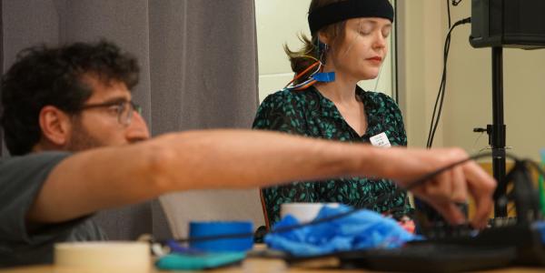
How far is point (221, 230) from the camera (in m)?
1.81
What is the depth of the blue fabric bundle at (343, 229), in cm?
178.1
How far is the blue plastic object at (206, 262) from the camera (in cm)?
170.5
